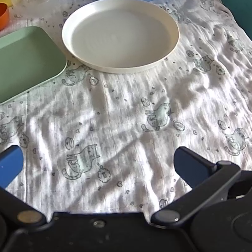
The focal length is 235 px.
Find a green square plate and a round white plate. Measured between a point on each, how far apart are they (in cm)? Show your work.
Green square plate: pixel (17, 65), depth: about 35.1 cm
Round white plate: pixel (120, 35), depth: about 38.1 cm
Gap across the image: about 17.2 cm
Depth gap = 38.1 - 35.1 = 3.0 cm
Straight-line distance = sqrt(gap across the image^2 + depth gap^2) = sqrt(17.2^2 + 3.0^2) = 17.5 cm
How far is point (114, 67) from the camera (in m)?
0.31
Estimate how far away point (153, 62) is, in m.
0.31
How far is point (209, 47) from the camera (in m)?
0.35
